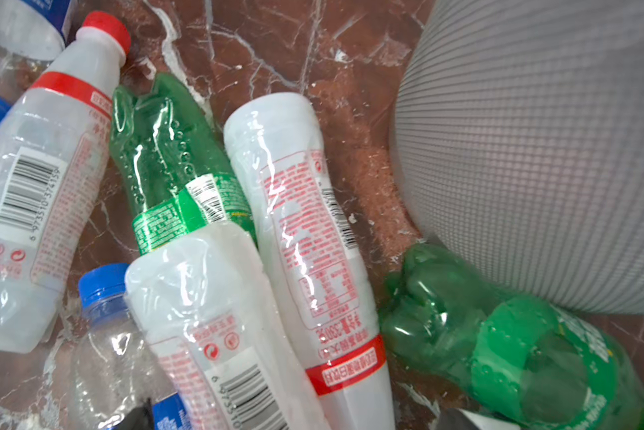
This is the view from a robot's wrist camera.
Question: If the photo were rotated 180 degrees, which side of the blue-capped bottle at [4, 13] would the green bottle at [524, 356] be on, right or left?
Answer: left

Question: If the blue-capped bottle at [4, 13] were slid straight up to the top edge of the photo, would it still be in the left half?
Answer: yes

